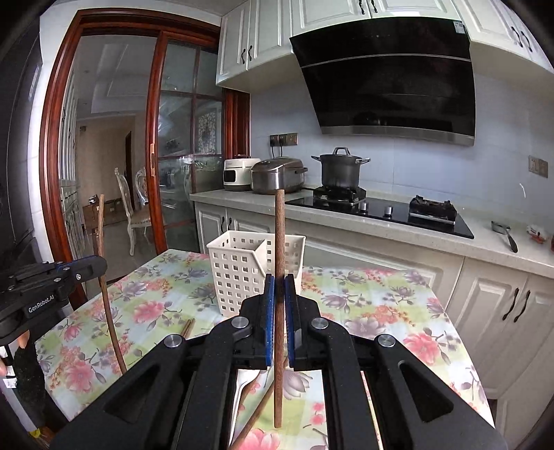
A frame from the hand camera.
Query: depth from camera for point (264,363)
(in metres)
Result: 0.064 m
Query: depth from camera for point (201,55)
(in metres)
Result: 1.256 m
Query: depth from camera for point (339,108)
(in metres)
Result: 1.015 m
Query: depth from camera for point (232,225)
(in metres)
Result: 1.164 m
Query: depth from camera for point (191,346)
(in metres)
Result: 0.069 m
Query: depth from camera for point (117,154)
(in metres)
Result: 4.254 m
